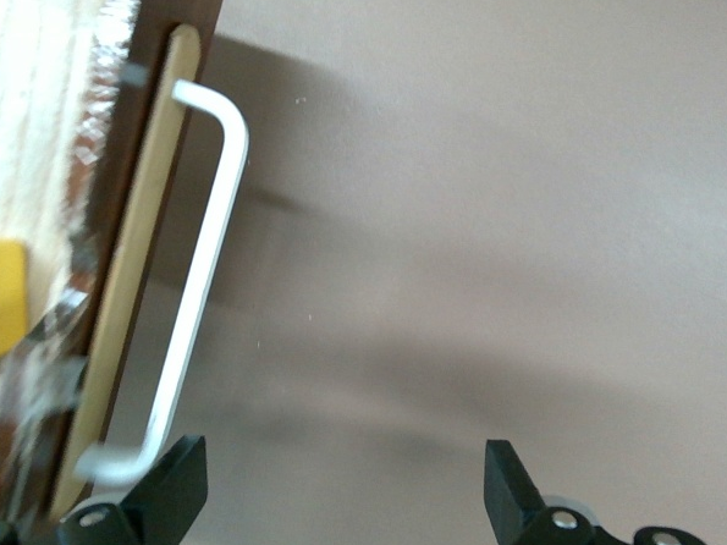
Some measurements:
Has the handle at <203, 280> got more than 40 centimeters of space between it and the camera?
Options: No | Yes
No
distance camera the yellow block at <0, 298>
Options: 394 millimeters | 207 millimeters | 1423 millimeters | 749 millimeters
207 millimeters
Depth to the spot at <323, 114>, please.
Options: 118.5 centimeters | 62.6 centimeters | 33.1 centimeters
33.1 centimeters
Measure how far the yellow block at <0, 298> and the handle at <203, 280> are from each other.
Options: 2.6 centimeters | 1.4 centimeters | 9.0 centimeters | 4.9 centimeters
9.0 centimeters
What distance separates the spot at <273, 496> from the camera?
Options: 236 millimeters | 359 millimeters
359 millimeters
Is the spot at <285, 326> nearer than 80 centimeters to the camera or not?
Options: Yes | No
Yes
